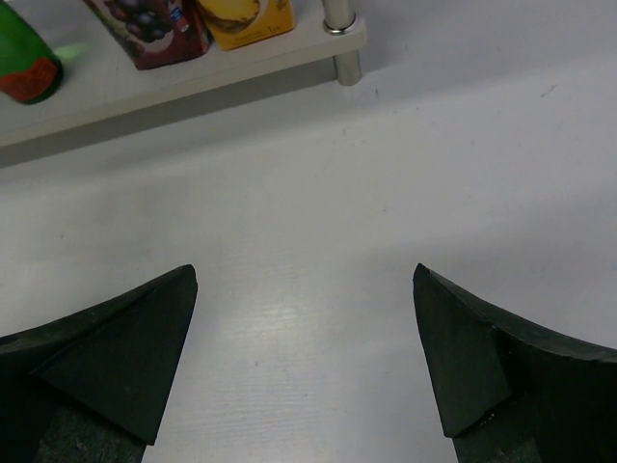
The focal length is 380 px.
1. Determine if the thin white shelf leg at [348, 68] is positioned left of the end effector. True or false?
false
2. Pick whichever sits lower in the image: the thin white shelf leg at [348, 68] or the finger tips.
In the image, the finger tips appear lower than the thin white shelf leg at [348, 68].
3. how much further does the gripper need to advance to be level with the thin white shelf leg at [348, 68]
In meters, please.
Around 0.263 m to go.
